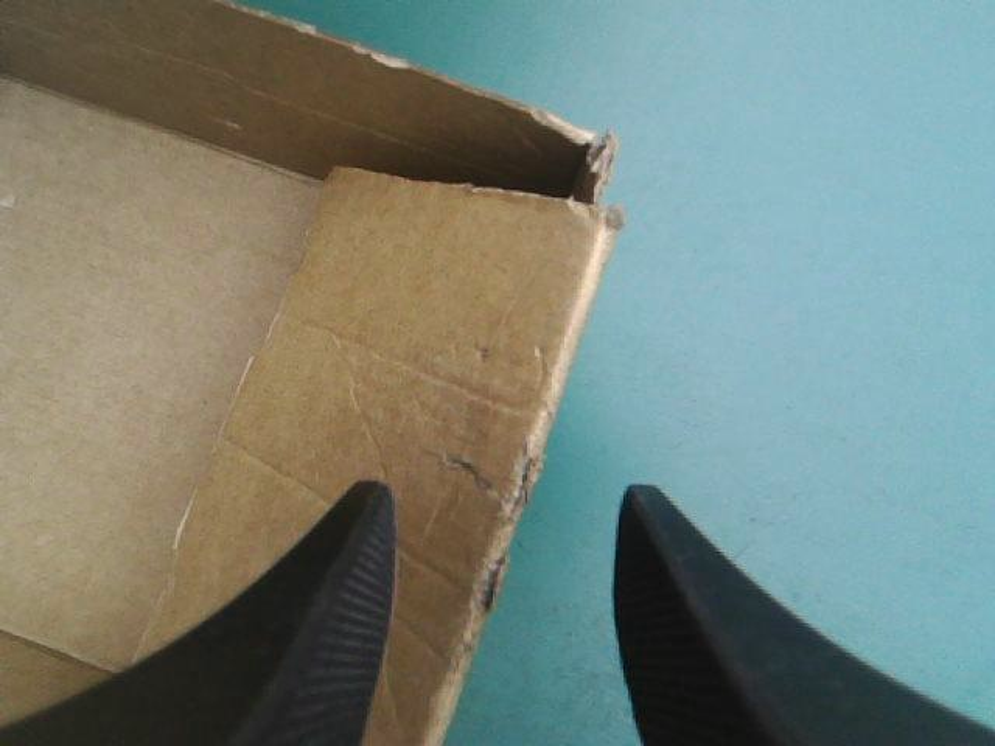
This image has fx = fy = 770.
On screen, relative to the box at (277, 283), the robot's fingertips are lower.
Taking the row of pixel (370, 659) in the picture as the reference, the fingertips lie above it.
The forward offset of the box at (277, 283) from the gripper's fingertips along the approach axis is 5.4 inches.
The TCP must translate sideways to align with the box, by 2.9 inches left.
